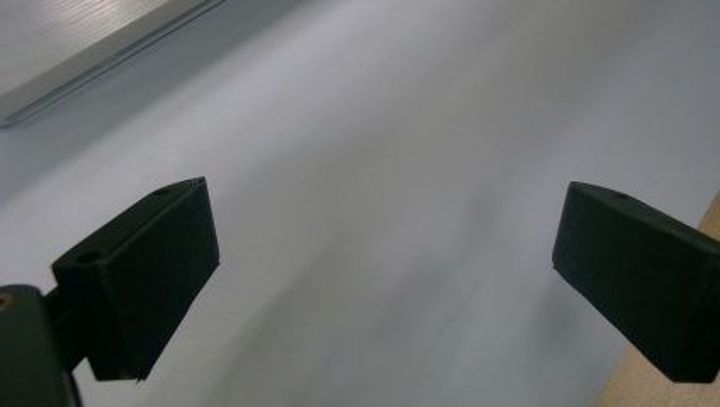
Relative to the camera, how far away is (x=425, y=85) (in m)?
0.173

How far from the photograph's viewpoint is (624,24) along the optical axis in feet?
0.611

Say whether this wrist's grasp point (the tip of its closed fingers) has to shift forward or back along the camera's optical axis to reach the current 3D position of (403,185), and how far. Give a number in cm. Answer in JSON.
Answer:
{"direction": "forward", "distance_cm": 3.5}

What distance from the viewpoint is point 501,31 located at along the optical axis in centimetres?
18.9

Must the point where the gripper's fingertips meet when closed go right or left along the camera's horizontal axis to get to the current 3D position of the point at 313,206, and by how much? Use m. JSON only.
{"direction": "left", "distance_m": 0.028}

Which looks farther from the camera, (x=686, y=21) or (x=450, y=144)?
(x=686, y=21)

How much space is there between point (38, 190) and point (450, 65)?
0.193 metres

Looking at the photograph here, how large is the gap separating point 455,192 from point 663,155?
0.086m

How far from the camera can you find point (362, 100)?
0.170m

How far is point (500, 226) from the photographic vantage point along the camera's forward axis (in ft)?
0.443

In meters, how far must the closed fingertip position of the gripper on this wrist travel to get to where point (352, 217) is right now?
0.032

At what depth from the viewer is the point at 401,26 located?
0.195 meters

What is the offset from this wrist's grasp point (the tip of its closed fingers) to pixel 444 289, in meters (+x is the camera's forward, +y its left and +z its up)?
(0.013, -0.019, -0.027)

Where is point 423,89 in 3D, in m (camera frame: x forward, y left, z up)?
(0.172, -0.030, 0.054)

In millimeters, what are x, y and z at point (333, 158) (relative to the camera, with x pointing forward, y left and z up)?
(155, 11, 19)

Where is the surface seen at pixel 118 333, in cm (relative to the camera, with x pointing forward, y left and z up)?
(6.1, 4.1, -2.2)

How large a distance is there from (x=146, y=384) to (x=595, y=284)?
0.130 metres

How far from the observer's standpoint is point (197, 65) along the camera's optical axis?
0.189 metres

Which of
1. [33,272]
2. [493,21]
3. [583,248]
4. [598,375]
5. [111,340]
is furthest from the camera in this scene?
[493,21]

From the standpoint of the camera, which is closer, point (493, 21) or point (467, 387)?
point (467, 387)

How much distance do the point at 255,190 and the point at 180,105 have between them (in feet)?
0.215

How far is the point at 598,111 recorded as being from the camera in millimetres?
159

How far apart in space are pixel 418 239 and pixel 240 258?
65mm

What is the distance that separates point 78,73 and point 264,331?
0.526 ft

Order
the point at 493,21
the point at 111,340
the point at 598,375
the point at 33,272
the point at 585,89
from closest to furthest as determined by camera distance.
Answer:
1. the point at 111,340
2. the point at 598,375
3. the point at 33,272
4. the point at 585,89
5. the point at 493,21

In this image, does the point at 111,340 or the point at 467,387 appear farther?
the point at 467,387

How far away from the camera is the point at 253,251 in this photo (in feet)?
0.444
